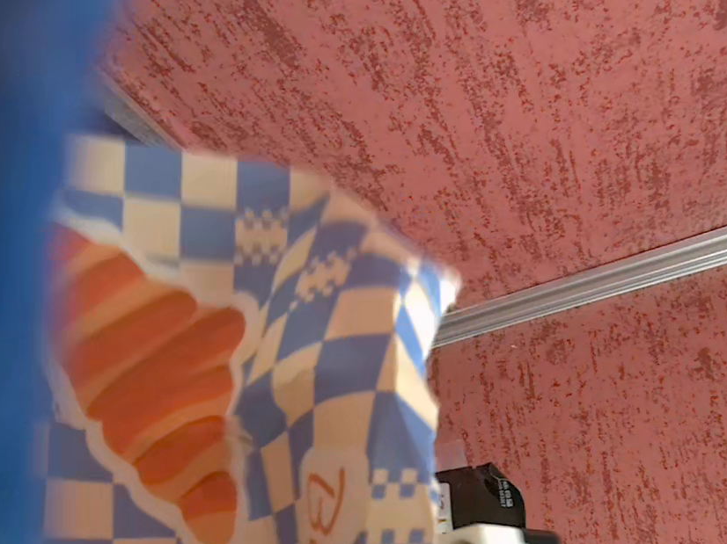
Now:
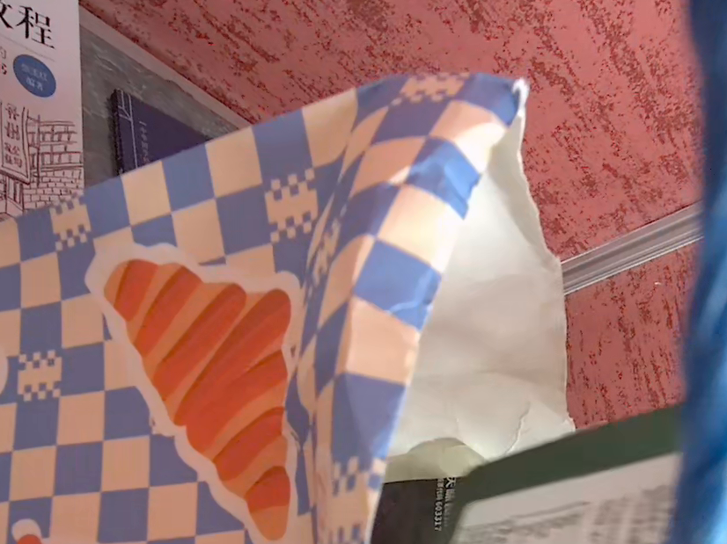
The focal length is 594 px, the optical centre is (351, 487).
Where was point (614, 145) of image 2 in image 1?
[484, 217]
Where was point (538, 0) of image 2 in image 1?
[429, 75]
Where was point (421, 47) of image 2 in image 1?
[327, 91]
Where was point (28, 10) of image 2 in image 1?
out of view
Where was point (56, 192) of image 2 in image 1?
out of view
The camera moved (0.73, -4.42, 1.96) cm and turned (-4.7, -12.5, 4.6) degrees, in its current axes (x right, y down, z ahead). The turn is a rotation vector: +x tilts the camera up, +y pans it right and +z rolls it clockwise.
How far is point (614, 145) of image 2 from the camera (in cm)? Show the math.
In image 1: (484, 217)
Lens distortion: small, but non-square pixels can throw off triangulation
Estimated depth ≈ 63.2 cm
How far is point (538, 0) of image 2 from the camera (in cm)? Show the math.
In image 1: (429, 75)
Lens distortion: small, but non-square pixels can throw off triangulation
Estimated depth ≈ 46.3 cm
